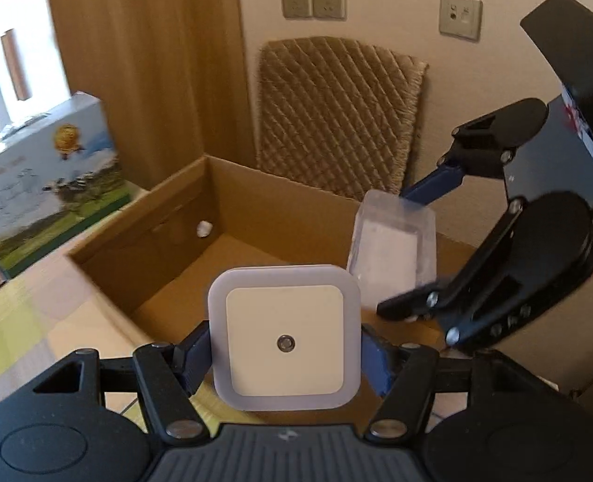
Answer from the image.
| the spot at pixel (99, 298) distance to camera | 27 cm |
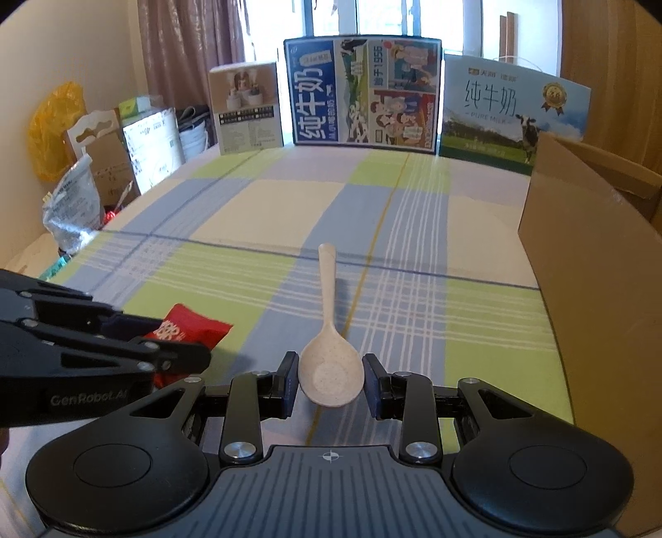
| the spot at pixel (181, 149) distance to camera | 123 cm |
